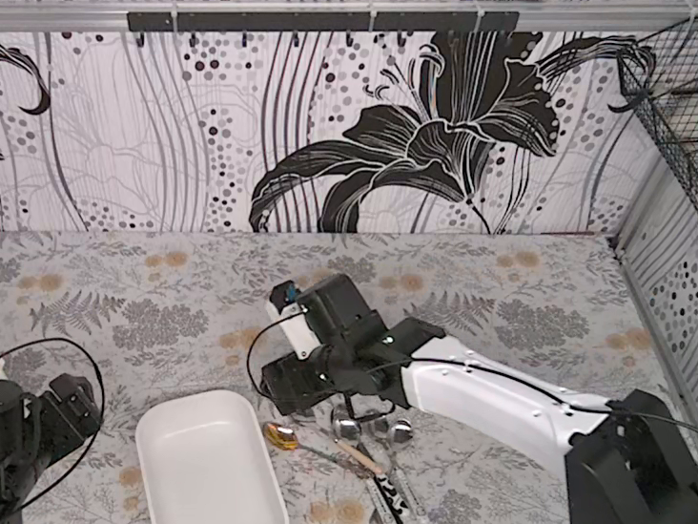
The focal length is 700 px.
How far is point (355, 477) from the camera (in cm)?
94.4
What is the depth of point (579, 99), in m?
1.071
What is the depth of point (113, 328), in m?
1.121
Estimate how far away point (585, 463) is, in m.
0.489
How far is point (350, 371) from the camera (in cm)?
69.7
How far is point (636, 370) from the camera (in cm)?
106.4
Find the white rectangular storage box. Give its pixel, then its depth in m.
(214, 485), 0.940 m
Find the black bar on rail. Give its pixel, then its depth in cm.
(138, 22), 92.5 cm
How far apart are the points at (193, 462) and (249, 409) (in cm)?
10.9
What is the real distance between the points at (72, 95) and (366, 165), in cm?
48.0
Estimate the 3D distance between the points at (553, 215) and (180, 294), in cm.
67.6
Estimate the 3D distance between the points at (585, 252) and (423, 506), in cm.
59.2
